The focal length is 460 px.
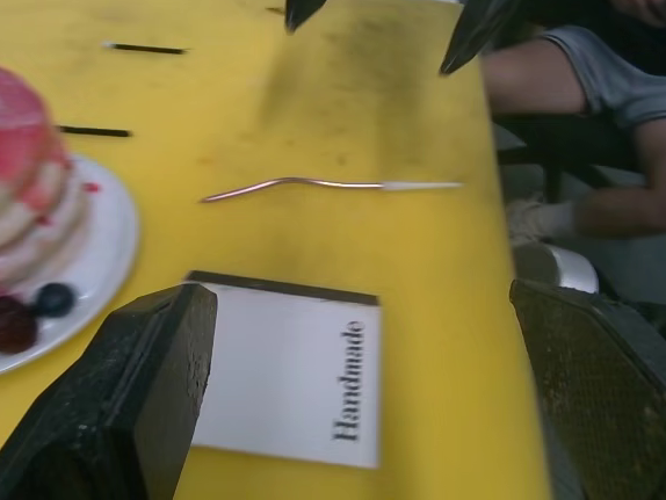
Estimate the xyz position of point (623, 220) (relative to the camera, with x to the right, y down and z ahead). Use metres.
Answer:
(0.592, -0.059, 0.946)

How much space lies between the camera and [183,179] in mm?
229

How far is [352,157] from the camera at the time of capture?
0.846 feet

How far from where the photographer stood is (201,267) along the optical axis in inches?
7.82

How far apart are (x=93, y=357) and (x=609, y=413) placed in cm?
7.7

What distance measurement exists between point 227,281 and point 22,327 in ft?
0.245

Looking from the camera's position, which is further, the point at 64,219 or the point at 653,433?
the point at 64,219

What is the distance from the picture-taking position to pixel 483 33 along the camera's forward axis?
0.176 metres

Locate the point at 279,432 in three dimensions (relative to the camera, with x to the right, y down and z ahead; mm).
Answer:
(-18, 61, 154)

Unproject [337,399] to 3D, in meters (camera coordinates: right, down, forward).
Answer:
(0.001, 0.053, 0.164)

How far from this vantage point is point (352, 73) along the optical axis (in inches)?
12.35

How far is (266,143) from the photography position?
0.255 m

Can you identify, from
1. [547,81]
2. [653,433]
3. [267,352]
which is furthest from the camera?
[547,81]

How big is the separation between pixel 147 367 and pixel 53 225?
0.133 meters

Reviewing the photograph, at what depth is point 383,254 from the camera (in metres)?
0.217

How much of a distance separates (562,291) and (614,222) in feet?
3.350

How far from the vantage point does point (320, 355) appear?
17.4 cm

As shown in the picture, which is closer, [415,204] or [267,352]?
[267,352]

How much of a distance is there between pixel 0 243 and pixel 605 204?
105.7 centimetres

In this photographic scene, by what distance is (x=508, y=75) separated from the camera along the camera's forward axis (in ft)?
2.993

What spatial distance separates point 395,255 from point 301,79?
15.0 centimetres

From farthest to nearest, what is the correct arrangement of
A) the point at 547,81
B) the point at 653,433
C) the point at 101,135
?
the point at 547,81
the point at 101,135
the point at 653,433

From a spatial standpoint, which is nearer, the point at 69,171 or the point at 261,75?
the point at 69,171
